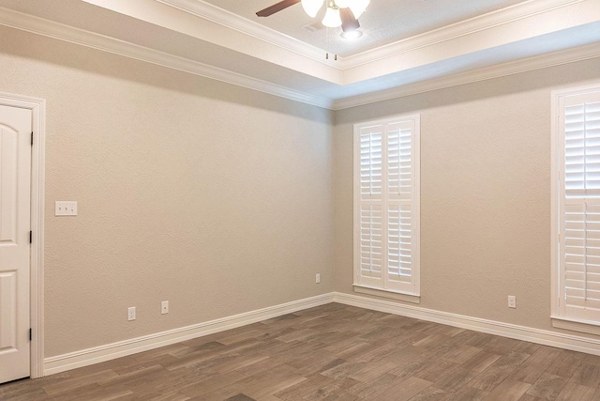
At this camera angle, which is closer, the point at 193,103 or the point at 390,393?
the point at 390,393

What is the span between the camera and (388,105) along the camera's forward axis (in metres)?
5.11

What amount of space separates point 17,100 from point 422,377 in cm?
382

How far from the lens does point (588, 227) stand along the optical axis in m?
3.65

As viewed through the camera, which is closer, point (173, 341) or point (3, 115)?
point (3, 115)

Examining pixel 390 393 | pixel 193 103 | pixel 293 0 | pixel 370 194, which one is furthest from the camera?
pixel 370 194

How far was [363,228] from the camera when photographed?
5379 mm

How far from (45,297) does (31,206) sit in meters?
0.73

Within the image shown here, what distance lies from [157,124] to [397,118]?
2.84m

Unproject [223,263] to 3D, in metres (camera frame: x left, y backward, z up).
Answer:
(0.83, -4.38, -0.69)

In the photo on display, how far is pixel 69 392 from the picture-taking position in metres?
2.90

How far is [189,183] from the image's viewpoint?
13.5 ft

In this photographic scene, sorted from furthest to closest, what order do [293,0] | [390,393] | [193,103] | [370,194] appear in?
[370,194], [193,103], [390,393], [293,0]

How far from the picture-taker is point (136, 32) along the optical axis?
3.37 metres

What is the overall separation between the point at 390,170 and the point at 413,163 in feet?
1.07

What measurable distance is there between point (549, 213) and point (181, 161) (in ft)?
12.0

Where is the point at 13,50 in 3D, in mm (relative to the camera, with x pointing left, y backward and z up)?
(2187, -3064, 1145)

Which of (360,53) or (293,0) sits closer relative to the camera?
(293,0)

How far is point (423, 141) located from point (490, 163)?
0.82 metres

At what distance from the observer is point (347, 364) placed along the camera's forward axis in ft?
11.3

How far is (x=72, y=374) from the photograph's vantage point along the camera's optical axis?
3201mm

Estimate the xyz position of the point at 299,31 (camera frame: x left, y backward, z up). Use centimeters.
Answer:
(0, -400, 168)

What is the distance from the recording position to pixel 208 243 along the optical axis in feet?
13.9
